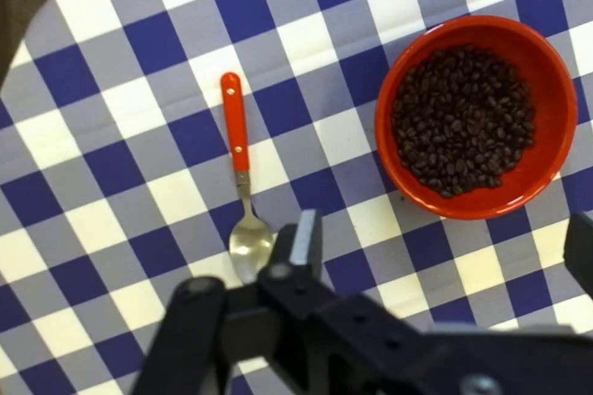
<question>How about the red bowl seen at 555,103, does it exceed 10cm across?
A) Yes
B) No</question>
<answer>A) Yes</answer>
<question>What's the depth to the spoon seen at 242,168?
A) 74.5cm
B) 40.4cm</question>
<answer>B) 40.4cm</answer>
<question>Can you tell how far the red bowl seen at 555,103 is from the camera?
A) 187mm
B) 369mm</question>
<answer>B) 369mm</answer>
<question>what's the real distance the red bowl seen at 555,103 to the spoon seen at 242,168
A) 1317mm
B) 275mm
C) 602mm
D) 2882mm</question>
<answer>B) 275mm</answer>
